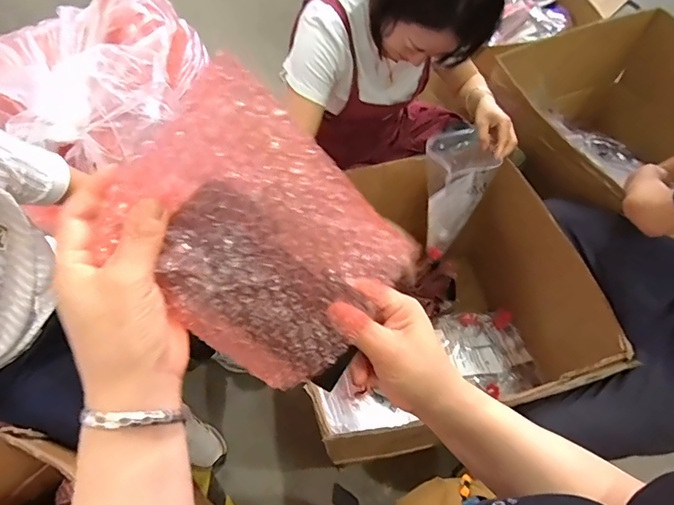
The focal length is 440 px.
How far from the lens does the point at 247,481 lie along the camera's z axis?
1.158 m

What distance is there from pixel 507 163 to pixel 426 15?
0.407 m

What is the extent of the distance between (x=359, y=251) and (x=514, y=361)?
3.358 feet

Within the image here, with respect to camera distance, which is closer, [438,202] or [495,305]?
[438,202]

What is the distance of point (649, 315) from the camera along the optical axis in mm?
847

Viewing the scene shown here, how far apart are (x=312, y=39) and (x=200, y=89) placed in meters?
0.661

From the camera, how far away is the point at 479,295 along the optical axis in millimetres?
1332

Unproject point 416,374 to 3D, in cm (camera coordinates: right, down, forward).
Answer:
(5.7, 8.7, 31.0)

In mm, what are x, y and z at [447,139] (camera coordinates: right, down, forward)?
(240, -245, 950)

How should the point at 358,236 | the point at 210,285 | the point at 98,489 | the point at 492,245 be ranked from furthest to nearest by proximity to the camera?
the point at 492,245, the point at 358,236, the point at 210,285, the point at 98,489

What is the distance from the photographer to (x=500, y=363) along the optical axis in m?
1.132

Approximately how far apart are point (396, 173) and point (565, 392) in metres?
0.567

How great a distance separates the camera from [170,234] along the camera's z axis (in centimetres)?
26.7

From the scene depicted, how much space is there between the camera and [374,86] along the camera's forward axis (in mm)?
935

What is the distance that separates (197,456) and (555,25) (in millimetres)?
1739

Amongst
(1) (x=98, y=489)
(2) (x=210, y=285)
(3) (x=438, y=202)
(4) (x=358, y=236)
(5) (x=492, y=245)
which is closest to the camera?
(1) (x=98, y=489)

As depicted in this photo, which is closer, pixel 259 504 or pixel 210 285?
pixel 210 285

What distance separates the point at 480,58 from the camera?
1142 mm

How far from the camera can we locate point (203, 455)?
3.830ft

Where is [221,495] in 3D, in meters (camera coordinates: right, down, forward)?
(-0.297, 0.626, 1.133)

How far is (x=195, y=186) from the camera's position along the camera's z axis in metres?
0.258

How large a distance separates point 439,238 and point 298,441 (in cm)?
66.9

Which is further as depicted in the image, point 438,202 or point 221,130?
point 438,202
